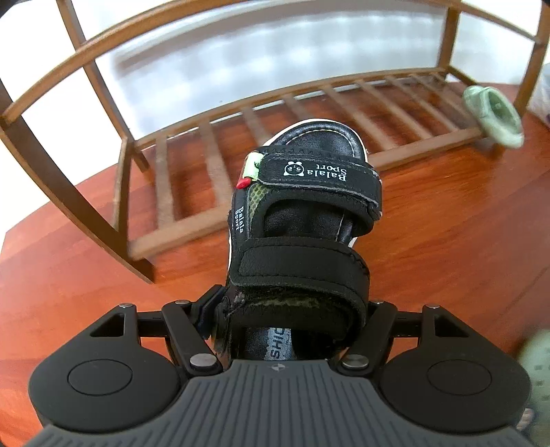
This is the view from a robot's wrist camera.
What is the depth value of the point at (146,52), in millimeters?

290 mm

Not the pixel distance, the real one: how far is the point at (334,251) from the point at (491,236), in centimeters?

31.9 cm

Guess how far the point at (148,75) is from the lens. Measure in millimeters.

320 mm

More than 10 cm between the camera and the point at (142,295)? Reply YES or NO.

YES

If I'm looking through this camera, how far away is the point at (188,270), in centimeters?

28.4 cm

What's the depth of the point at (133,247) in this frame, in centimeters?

24.1 cm

